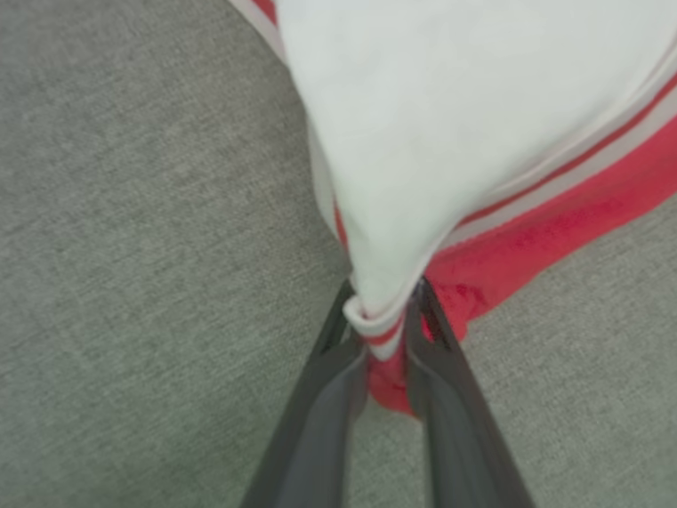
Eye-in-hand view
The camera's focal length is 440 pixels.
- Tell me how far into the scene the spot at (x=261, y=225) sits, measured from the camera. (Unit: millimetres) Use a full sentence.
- Looking through the camera, the spot at (x=261, y=225) is about 112 millimetres away.
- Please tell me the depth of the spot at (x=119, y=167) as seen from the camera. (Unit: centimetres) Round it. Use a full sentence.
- The spot at (x=119, y=167) has a depth from the camera of 11 centimetres.
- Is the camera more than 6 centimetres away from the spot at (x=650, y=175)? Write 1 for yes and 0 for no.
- 1
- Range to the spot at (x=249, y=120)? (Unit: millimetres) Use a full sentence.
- The camera sees the spot at (x=249, y=120) at a depth of 112 millimetres.
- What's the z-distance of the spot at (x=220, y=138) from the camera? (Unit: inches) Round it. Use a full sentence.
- The spot at (x=220, y=138) has a depth from the camera of 4 inches.
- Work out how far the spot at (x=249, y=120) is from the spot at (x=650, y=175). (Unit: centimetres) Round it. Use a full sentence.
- Measured in 3D, the distance from the spot at (x=249, y=120) to the spot at (x=650, y=175) is 11 centimetres.
